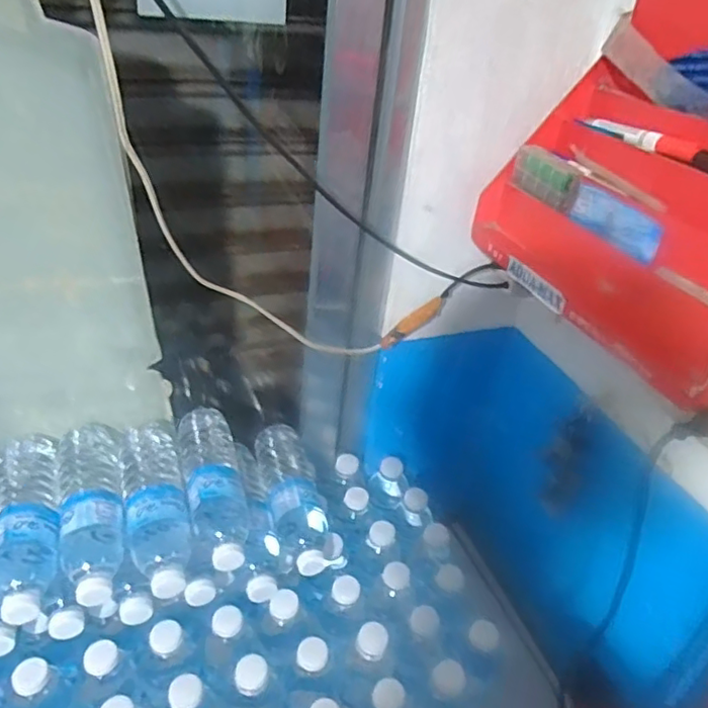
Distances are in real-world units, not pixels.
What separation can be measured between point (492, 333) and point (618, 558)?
0.321m

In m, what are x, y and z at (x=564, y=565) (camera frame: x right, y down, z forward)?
(0.285, 0.287, 0.828)

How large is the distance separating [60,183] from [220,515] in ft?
1.202

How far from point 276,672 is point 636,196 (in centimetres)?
59.5

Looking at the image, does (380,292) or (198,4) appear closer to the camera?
(198,4)

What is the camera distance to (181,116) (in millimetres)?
806

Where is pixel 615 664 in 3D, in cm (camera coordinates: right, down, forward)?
(29.8, 35.4, 69.8)

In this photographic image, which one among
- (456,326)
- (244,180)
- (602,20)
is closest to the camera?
(602,20)

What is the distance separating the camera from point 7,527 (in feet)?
1.898

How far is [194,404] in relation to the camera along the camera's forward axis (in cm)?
77.5

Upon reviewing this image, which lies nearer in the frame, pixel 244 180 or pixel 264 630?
pixel 264 630

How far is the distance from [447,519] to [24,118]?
73.8cm

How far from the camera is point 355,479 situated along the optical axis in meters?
0.868

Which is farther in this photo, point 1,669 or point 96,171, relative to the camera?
point 1,669

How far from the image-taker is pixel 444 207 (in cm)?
68.1

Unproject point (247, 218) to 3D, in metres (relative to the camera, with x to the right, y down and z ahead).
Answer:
(-0.163, -0.206, 0.933)

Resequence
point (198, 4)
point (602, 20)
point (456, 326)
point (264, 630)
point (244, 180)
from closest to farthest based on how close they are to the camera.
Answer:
1. point (198, 4)
2. point (602, 20)
3. point (264, 630)
4. point (456, 326)
5. point (244, 180)

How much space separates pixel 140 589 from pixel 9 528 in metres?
0.141

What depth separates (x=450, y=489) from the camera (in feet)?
3.058

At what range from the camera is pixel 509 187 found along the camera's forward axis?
0.626 m

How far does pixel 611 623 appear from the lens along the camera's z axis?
0.714 m

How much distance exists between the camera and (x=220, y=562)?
2.020 feet

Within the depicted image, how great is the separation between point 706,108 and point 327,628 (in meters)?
0.636
